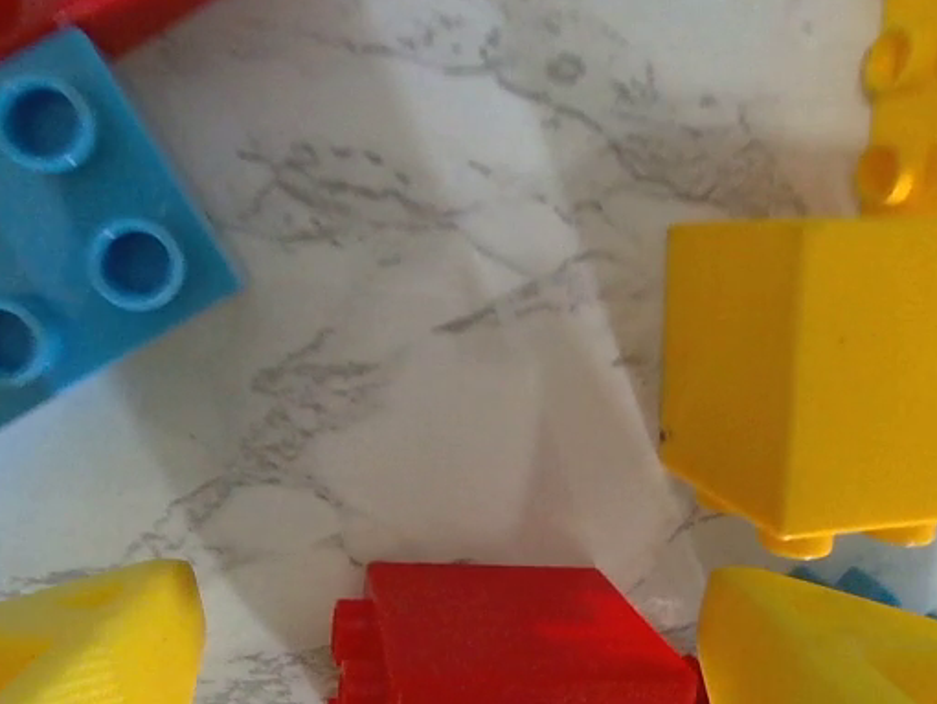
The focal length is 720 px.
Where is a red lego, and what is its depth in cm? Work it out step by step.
Pixel: (509, 693)
Edges: (338, 692), (695, 692)
Apparent span = 695 − 338 = 357 px
True span ≈ 4.4 cm
Depth = focal length × true span / apparent span = 720 × 4.4 / 357 = 8.9 cm
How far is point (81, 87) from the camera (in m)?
0.074
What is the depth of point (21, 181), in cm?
7.3
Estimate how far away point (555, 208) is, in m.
0.106
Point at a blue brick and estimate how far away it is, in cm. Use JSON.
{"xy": [35, 241], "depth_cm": 7.4}
